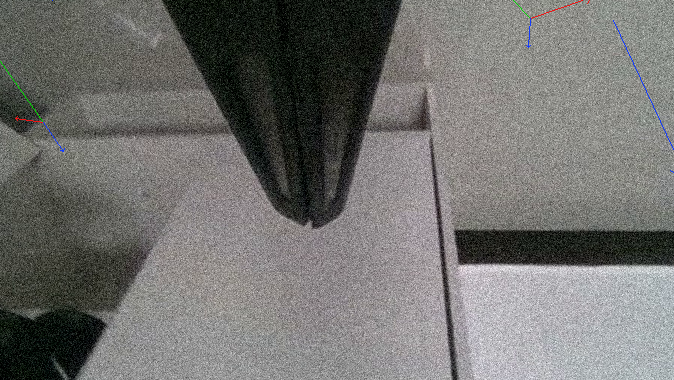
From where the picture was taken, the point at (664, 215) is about 754 mm away.
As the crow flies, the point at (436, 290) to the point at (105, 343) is 257 mm.
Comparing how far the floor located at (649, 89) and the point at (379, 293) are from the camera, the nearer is the point at (379, 293).
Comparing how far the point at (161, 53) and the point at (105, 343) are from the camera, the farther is the point at (161, 53).
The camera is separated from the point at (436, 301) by 374 mm.
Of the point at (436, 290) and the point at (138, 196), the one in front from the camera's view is the point at (436, 290).
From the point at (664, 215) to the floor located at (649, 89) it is 224 mm.
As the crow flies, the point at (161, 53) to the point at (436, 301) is 564 mm.
